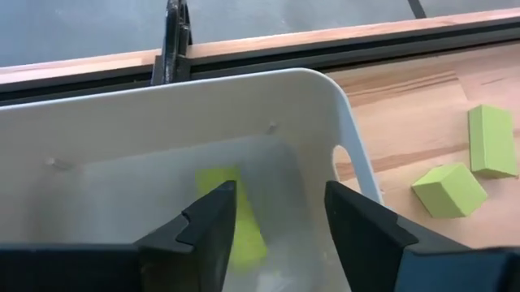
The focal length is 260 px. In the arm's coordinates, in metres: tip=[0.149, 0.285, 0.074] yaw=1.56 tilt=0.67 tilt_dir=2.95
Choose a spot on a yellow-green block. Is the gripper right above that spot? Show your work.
Yellow-green block: at (242, 221)
Going straight down, the gripper lands at: (259, 210)
Error right in the image: about -0.013 m
Error up in the image: about -0.008 m
Image right, in the arm's axes = (cos(yaw), sin(yaw)) = (cos(1.56), sin(1.56)) = (0.011, 1.000)
Image up, in the arm's axes = (-sin(yaw), cos(yaw)) = (-1.000, 0.011)
Move = error right * image right + error up * image up = -0.013 * (0.011, 1.000) + (-0.008) * (-1.000, 0.011) = (0.008, -0.013) m
New position = tip + move = (0.149, 0.285) + (0.008, -0.013) = (0.157, 0.272) m
Distance to move = sqrt(0.008^2 + (-0.013)^2) = 0.015 m
Lined up (within 0.02 m)? 0.015 < 0.02, so yes
